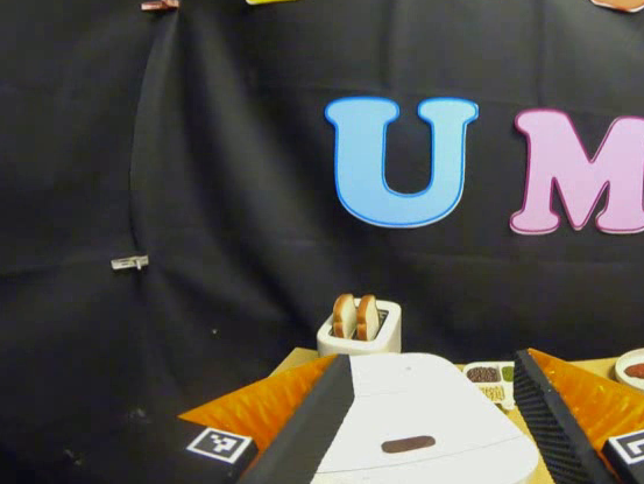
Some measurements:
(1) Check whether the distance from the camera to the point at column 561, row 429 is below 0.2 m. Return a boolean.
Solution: True
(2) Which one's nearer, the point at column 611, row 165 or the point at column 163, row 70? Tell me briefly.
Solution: The point at column 611, row 165 is nearer.
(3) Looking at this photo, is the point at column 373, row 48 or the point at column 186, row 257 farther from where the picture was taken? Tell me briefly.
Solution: My answer is the point at column 186, row 257.
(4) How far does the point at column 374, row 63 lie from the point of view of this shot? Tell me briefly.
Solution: Roughly 0.715 m from the viewpoint.
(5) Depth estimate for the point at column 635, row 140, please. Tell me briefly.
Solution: That's 0.576 m.
